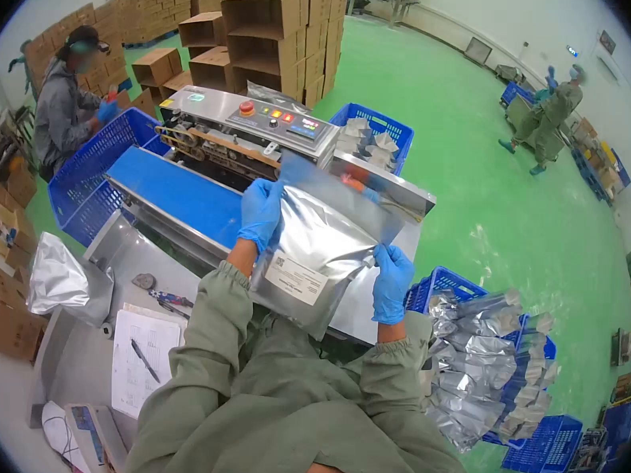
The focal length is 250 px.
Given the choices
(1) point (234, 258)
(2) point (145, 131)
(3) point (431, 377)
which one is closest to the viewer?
(1) point (234, 258)

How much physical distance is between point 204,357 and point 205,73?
1.599m

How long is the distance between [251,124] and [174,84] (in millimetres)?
1605

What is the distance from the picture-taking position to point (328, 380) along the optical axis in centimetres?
49.7

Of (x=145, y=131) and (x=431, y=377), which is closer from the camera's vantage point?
(x=431, y=377)

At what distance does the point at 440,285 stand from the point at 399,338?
627 mm

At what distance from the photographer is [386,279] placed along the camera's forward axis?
37.6 cm

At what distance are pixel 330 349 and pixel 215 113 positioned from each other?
97.1cm

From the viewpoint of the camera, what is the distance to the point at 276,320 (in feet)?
2.322

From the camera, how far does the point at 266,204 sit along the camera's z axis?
1.273 ft

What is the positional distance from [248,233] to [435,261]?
4.096 feet

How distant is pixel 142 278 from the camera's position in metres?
0.564

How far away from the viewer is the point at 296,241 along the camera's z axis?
0.402 m

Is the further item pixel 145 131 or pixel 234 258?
pixel 145 131

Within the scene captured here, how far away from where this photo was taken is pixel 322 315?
1.394ft

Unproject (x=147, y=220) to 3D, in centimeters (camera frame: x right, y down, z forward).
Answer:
(-54.4, -5.5, 66.0)

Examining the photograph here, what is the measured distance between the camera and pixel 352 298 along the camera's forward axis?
650 millimetres

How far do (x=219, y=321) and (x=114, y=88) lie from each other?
1405 mm

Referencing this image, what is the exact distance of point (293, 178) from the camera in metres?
0.413

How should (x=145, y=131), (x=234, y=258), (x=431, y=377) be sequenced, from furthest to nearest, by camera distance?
(x=145, y=131) > (x=431, y=377) > (x=234, y=258)

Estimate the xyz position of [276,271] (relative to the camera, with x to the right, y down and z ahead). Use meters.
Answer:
(-0.066, 0.060, 0.412)

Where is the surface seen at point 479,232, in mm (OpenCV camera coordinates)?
(1062, -28, 1324)
